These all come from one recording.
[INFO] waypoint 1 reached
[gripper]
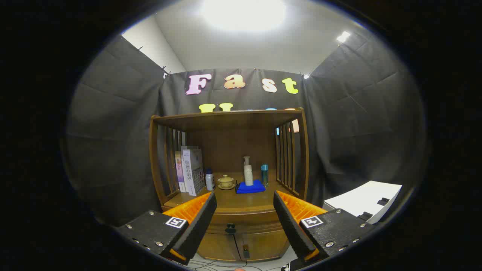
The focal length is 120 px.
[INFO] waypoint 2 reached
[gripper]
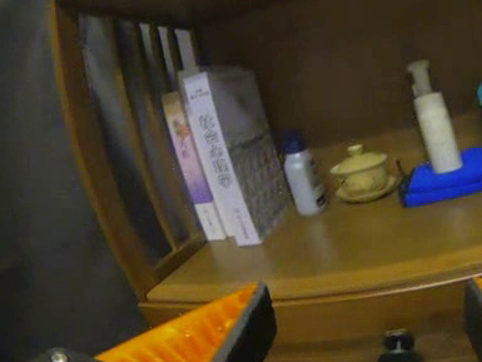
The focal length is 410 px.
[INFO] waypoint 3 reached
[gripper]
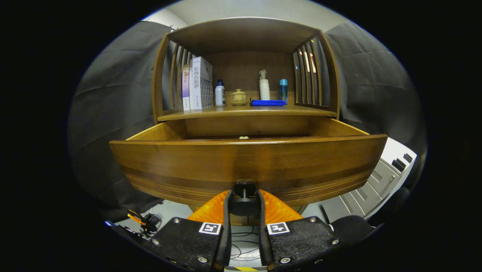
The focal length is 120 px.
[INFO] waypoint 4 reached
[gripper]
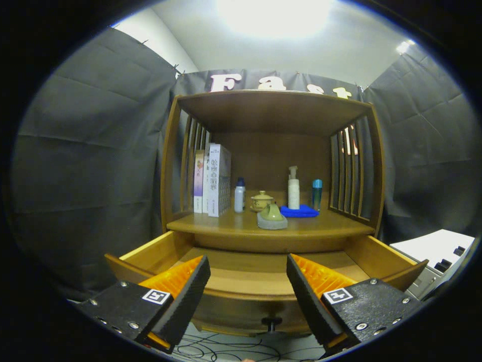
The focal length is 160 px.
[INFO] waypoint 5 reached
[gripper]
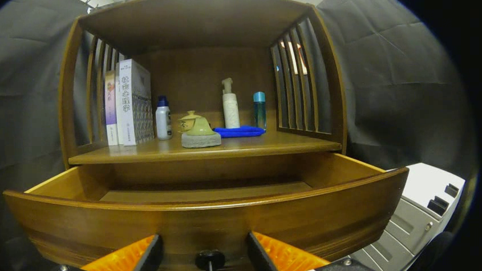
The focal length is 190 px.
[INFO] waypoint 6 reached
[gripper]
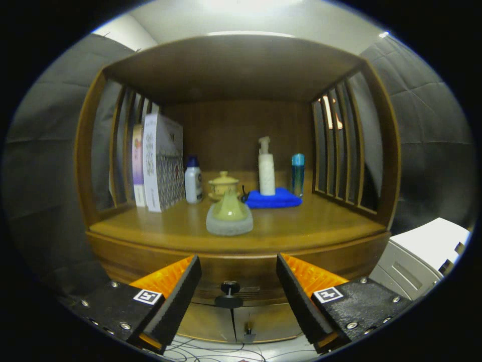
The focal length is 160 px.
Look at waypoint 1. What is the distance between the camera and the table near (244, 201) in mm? ~438 millimetres
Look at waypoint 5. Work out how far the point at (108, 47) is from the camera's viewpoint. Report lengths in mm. ~402 millimetres
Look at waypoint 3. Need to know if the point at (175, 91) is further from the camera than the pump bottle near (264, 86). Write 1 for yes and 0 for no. 0
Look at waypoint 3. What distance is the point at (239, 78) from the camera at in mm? ~558 millimetres
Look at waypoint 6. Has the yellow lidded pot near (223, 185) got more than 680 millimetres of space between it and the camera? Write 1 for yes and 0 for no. 0
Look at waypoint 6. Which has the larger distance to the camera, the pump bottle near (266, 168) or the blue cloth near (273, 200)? The pump bottle
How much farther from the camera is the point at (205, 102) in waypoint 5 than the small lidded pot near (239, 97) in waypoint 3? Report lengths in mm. 133 millimetres
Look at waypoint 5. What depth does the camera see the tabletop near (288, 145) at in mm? ~335 millimetres
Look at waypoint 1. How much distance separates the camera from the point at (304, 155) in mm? ~367 millimetres
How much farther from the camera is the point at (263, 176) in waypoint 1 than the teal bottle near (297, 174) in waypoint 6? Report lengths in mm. 180 millimetres
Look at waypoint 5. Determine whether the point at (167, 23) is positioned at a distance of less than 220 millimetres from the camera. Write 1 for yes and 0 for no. 0
